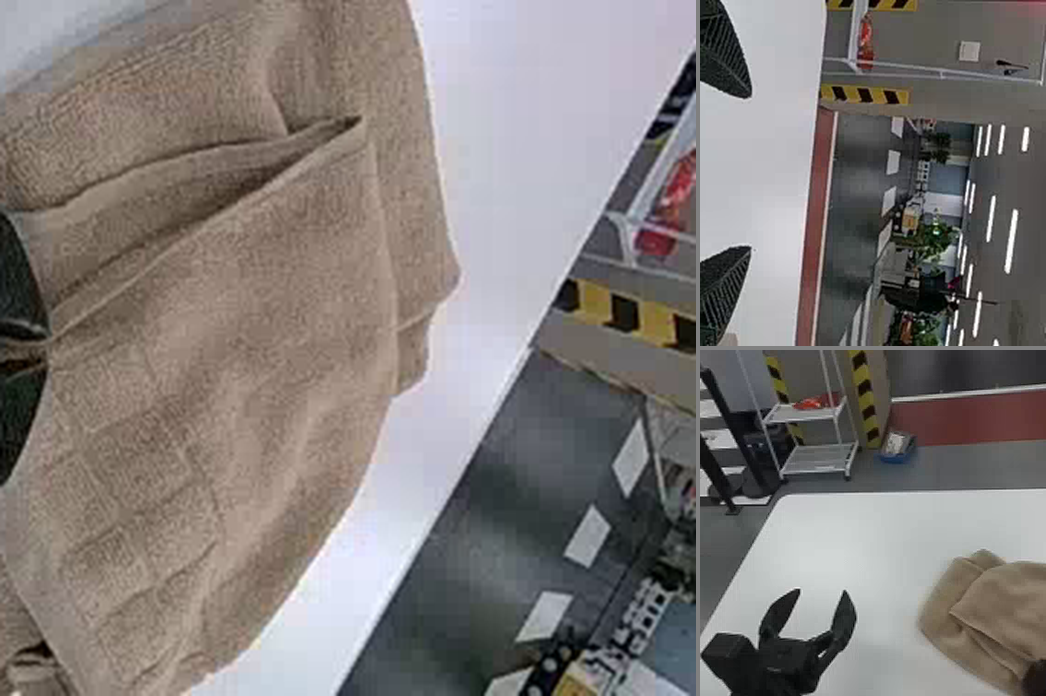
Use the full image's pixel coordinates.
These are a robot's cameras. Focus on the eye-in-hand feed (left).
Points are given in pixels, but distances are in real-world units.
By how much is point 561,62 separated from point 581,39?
0.028 metres

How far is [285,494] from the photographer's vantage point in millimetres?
292

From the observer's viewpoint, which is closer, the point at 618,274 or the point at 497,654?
the point at 618,274

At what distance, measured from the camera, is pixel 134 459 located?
9.10 inches

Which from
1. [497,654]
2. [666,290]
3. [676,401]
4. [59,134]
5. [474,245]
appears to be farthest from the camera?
[497,654]

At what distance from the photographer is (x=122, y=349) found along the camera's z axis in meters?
0.222

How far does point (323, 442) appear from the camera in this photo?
30.1cm

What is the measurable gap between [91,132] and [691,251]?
86.91 inches

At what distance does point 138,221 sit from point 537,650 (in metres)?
8.313

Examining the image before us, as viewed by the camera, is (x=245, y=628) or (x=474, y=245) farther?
(x=474, y=245)

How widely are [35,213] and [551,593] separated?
287.22 inches

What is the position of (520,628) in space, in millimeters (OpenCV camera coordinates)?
(1569, 2594, 6091)

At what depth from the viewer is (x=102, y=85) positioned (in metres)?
0.203

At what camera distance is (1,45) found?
0.638 ft

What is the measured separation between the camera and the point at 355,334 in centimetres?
29.3

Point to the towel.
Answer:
(213, 419)

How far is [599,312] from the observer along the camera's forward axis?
7.164ft

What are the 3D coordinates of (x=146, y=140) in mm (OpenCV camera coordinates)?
(-72, -75, 218)
